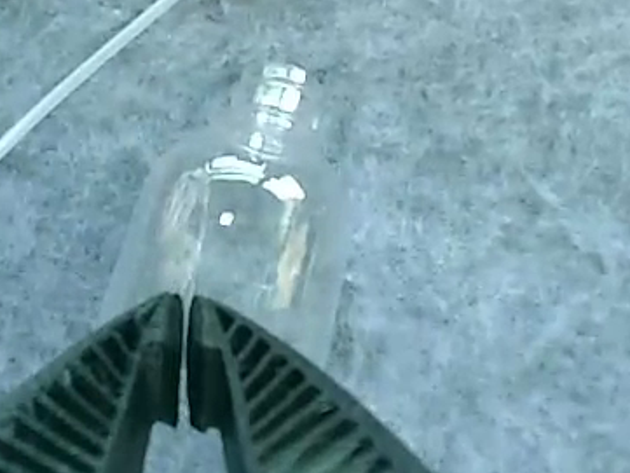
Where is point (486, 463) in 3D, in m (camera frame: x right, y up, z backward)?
(0.032, -0.043, -0.157)

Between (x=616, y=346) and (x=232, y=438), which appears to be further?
(x=616, y=346)

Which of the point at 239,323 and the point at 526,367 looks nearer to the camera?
the point at 239,323

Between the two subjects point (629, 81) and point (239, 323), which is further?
point (629, 81)

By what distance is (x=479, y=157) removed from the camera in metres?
0.173

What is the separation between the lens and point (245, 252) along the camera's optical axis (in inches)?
6.23

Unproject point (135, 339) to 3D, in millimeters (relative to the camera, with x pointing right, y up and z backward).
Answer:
(-27, -16, -119)

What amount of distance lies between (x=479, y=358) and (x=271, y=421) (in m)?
0.070

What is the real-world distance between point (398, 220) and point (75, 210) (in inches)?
2.74

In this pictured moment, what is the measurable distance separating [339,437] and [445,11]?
0.116 metres

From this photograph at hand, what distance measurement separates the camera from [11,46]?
0.177 metres

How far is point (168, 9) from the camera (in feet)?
0.593

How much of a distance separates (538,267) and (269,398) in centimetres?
8.0

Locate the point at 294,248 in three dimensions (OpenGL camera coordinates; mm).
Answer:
(-4, -2, -161)

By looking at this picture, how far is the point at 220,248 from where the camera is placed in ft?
0.517

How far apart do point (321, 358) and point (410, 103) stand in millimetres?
60

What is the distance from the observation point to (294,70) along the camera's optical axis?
17.7 cm

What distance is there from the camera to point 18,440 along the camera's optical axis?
9.4 centimetres

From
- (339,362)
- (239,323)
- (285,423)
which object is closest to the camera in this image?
(285,423)

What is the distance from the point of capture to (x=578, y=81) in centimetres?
17.8

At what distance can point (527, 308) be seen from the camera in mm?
165

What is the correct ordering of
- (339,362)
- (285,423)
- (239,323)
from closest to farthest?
(285,423)
(239,323)
(339,362)

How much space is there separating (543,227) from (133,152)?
0.292 ft
